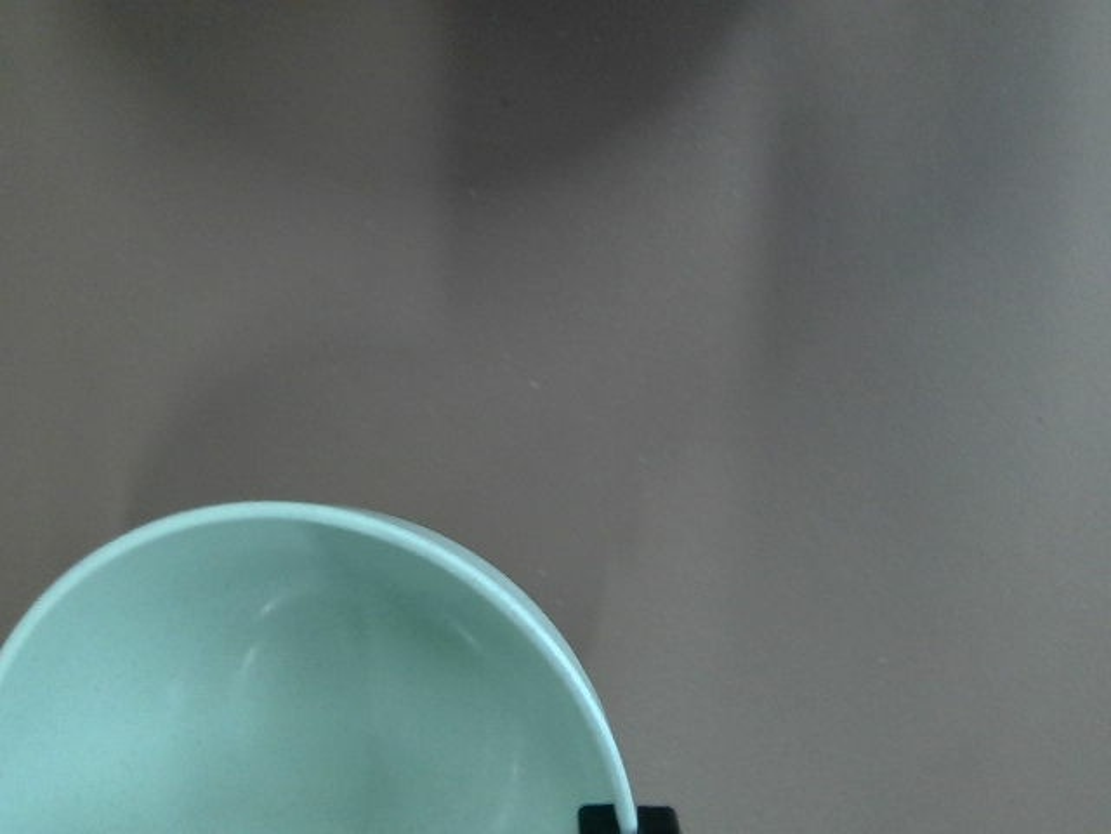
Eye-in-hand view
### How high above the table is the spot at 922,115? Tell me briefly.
Its height is 0.0 centimetres.

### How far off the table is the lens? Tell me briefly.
It's 22.0 centimetres up.

